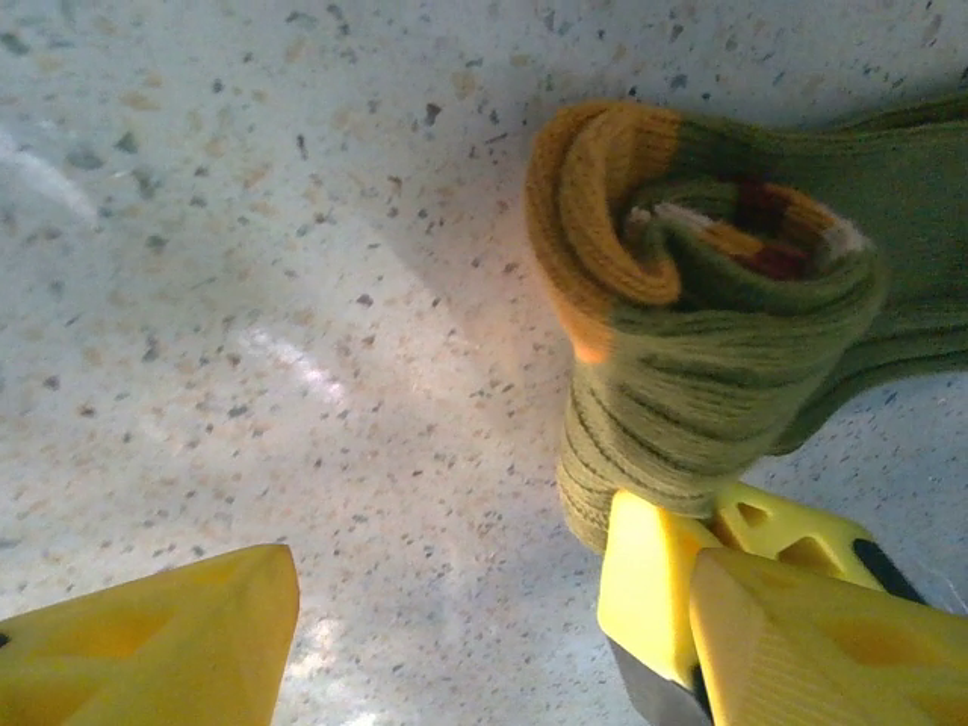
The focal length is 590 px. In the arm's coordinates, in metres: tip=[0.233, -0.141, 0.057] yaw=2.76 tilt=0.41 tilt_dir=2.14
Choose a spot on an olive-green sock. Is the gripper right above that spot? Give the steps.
Olive-green sock: pixel (711, 303)
Spot straight below the gripper: (418, 385)
Gap right in the image ≈ 0.043 m
Gap up in the image ≈ 0.033 m
Image right, in the arm's axes = (cos(yaw), sin(yaw)) = (cos(2.76), sin(2.76)) = (-0.928, 0.372)
Image up, in the arm's axes = (-sin(yaw), cos(yaw)) = (-0.372, -0.928)
Move = gap right × image right + gap up × image up = 0.043 × (-0.928, 0.372) + 0.033 × (-0.372, -0.928) = (-0.052, -0.015) m
New position = tip + move = (0.233, -0.141) + (-0.052, -0.015) = (0.181, -0.156) m
Length of the move = √((-0.052)² + (-0.015)²) = 0.054 m
Lined up (within 0.02 m)? 0.054 ≥ 0.02, so no
